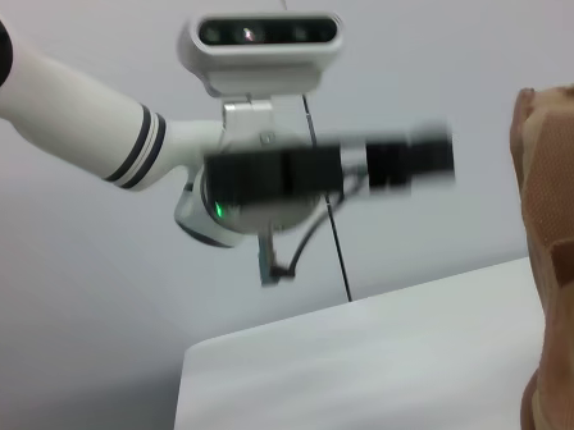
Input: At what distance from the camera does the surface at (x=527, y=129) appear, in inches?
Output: around 15.8 inches
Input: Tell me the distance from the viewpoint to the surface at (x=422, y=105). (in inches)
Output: around 33.5 inches
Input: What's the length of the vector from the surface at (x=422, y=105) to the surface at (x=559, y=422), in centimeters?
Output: around 53.7 centimeters
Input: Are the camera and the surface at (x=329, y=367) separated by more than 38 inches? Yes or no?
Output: no
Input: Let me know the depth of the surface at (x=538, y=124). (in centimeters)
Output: around 39.1 centimeters
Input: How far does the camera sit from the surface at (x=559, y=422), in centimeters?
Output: around 35.9 centimeters
